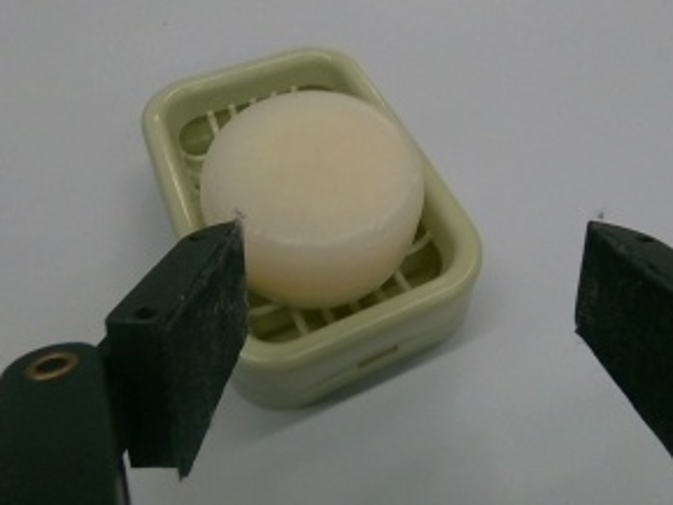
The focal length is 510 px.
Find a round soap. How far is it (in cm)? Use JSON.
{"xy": [315, 196], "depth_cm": 14.1}
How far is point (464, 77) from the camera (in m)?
0.244
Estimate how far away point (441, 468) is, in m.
0.147
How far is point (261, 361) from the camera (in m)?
0.132
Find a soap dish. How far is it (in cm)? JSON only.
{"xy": [448, 285], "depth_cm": 14.5}
